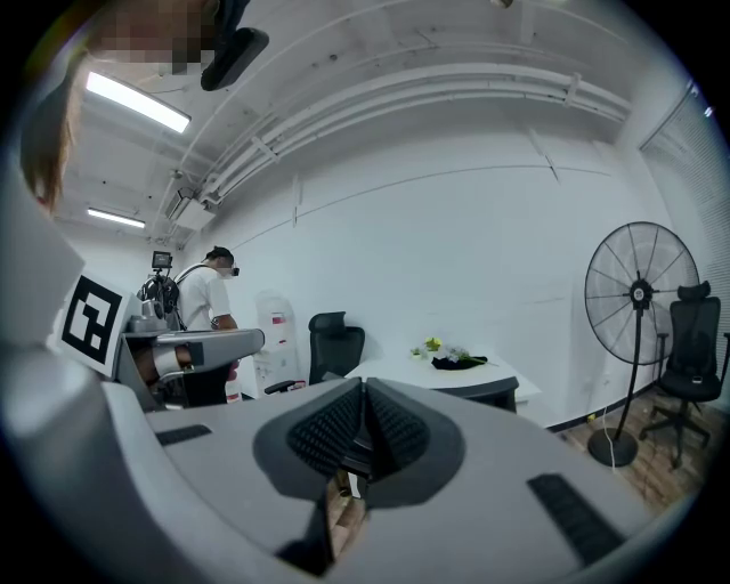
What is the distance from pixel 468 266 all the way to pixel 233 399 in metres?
2.74

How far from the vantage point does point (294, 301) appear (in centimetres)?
156.7

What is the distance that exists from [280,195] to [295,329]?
1633mm

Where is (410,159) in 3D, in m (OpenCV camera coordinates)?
(0.391, -1.191, 1.296)

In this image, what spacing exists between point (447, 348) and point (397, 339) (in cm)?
36.2

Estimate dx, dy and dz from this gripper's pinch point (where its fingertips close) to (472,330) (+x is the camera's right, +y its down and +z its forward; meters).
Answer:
(0.715, 0.207, 0.918)

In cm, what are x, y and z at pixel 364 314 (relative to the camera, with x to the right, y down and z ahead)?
(-1.6, 17.7, 130.6)

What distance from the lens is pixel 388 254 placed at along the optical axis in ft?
4.20

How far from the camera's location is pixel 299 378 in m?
1.50

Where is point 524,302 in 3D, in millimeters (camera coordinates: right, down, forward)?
(1055, 78, 910)

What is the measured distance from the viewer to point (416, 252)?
3.952 ft

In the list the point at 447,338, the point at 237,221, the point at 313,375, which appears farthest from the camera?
the point at 237,221

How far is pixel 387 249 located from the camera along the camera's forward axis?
1.29 meters

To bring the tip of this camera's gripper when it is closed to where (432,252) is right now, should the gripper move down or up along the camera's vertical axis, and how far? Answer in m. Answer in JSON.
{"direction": "up", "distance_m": 0.329}

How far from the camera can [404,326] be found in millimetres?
1191

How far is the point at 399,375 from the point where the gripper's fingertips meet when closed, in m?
0.91

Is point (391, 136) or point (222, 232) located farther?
point (222, 232)

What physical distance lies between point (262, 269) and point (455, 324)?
6.524 feet

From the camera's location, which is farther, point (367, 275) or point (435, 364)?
point (367, 275)

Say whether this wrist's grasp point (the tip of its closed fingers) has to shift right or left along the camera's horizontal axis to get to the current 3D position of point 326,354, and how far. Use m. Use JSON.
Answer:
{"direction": "left", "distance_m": 0.302}

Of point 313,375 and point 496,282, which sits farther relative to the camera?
point 313,375

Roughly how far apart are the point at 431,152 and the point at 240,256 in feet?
8.40

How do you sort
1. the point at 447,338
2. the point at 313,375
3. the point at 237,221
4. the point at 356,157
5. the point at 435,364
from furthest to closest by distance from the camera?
the point at 237,221 > the point at 356,157 > the point at 313,375 > the point at 447,338 > the point at 435,364

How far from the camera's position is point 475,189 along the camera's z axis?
3.549 feet

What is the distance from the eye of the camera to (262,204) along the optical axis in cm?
195.8

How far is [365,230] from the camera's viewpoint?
1.37 metres

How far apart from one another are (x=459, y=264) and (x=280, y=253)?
1695 mm
